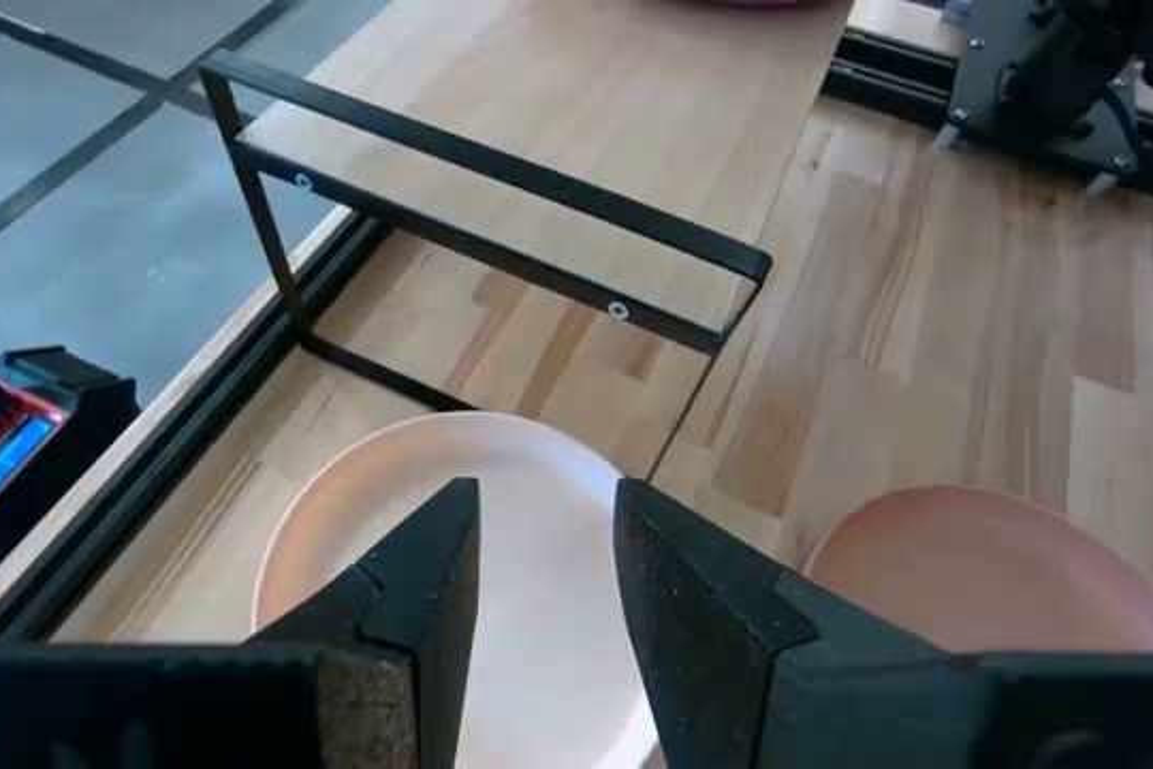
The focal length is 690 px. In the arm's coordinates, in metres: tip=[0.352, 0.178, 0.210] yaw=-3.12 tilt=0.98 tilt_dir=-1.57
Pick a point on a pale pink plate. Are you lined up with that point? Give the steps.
Pale pink plate: at (955, 558)
Going straight down, the gripper lands at: (510, 747)
Error right in the picture ≈ 0.222 m
Error up in the picture ≈ 0.084 m
Picture right, in the arm's axes = (cos(yaw), sin(yaw)) = (cos(-3.12), sin(-3.12)) = (-1.000, -0.022)
Picture up, in the arm's axes = (-sin(yaw), cos(yaw)) = (0.022, -1.000)
Move = error right × picture right + error up × picture up = 0.222 × (-1.000, -0.022) + 0.084 × (0.022, -1.000) = (-0.220, -0.089) m
New position = tip + move = (0.352, 0.178) + (-0.220, -0.089) = (0.132, 0.089) m
Distance to move = √((-0.220)² + (-0.089)²) = 0.237 m
Lined up (within 0.02 m)? 0.237 ≥ 0.02, so no
